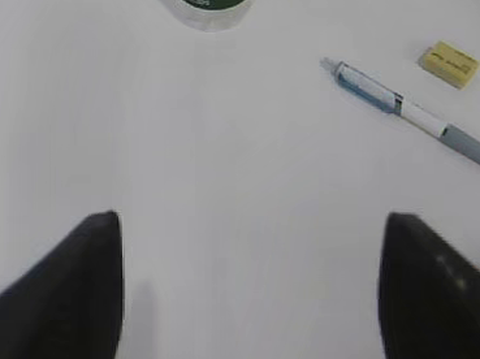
How big is the gap between the gripper tips and the yellow eraser seen at (448, 63)? [millimeters]
Answer:
360
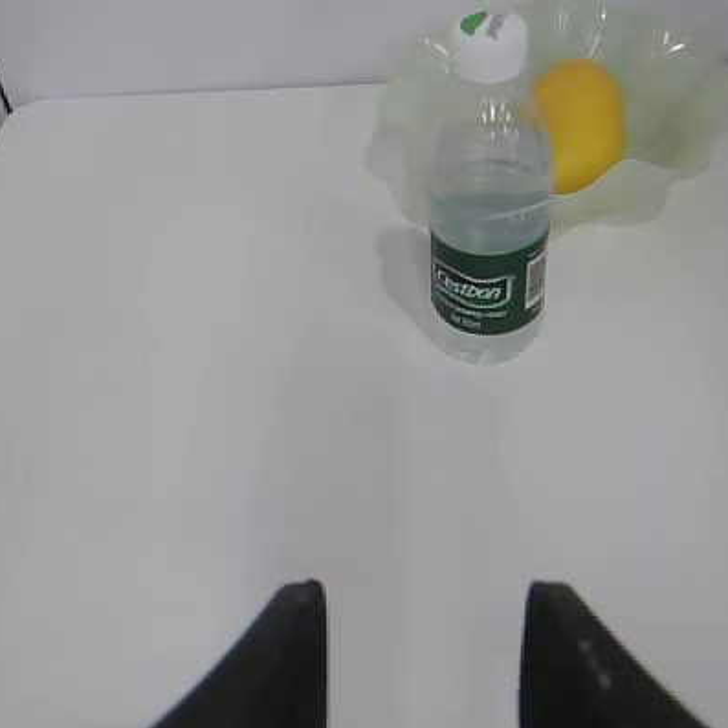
How big is the gap between the gripper tips and the bottle seen at (488, 182)? [millimeters]
Answer:
308
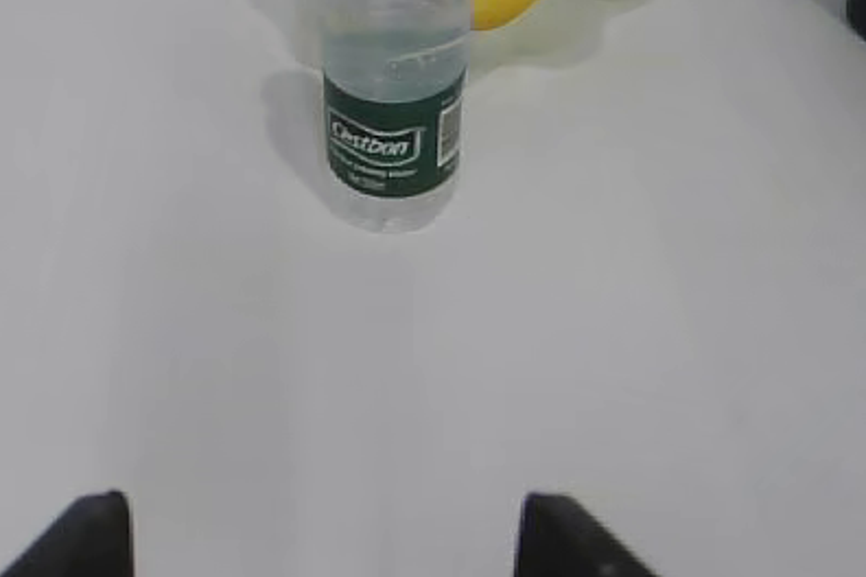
How big is the gap between the gripper tips and the bottle seen at (394, 33)? [millimeters]
Answer:
310
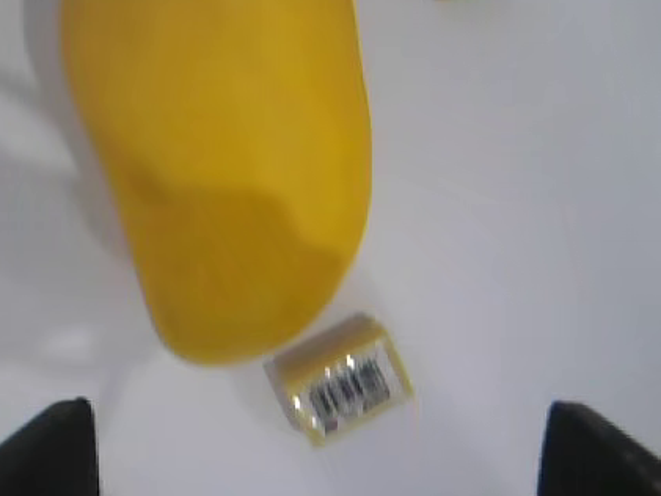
How big is the gap between the gripper tips and the smooth yellow-orange mango seen at (214, 68)? [millimeters]
Answer:
77
